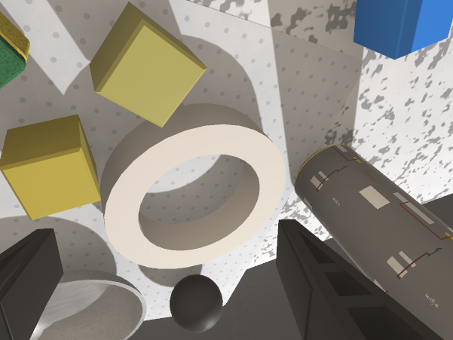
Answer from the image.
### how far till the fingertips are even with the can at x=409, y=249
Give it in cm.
5.4 centimeters

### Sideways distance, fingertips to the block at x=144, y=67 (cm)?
left by 1.1 centimeters

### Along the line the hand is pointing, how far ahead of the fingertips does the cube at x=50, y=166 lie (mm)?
44 millimeters

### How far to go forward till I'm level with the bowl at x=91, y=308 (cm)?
11.0 centimeters

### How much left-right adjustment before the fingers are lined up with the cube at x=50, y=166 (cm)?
left by 5.2 centimeters

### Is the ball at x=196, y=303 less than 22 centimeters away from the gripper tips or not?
yep

